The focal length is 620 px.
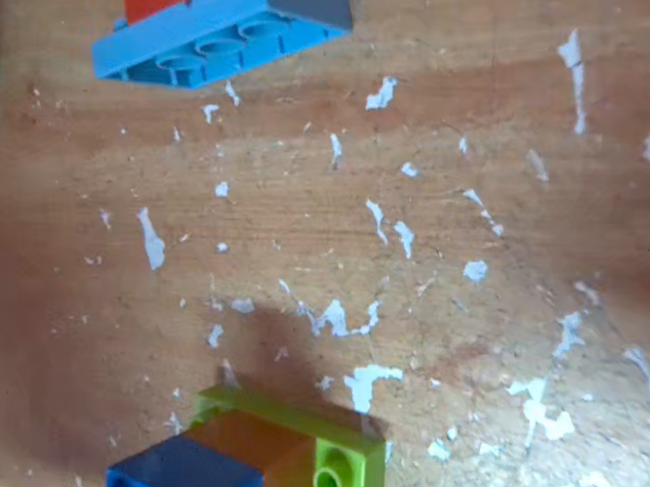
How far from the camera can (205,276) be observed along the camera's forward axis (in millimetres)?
215

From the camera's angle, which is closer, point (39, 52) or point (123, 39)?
point (123, 39)

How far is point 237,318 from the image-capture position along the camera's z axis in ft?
0.682

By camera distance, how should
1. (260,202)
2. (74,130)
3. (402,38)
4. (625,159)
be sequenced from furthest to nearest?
1. (74,130)
2. (260,202)
3. (402,38)
4. (625,159)

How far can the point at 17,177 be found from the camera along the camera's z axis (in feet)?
0.915

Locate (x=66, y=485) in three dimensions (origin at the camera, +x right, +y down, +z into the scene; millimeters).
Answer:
(-94, 86, 275)

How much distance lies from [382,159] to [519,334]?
0.057 metres

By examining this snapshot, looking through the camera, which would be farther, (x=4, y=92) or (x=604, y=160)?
(x=4, y=92)

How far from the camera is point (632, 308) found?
5.06 inches

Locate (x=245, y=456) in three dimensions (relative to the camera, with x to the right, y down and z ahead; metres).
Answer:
(-0.018, 0.051, 0.173)

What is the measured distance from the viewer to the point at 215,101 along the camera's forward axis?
0.206 meters

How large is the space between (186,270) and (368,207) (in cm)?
7.6

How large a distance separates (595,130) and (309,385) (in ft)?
0.357

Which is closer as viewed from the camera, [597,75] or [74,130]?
[597,75]

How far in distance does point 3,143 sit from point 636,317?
0.253 m

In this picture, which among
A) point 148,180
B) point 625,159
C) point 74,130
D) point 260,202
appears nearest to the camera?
point 625,159

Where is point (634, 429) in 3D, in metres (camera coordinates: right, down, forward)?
(0.070, 0.040, 0.131)

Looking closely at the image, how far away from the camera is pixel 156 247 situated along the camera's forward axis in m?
0.229

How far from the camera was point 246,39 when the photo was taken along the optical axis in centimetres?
17.5

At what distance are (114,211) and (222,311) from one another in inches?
2.34

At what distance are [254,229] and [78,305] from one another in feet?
0.309

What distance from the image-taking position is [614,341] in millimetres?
132

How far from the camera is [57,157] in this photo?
26.1cm
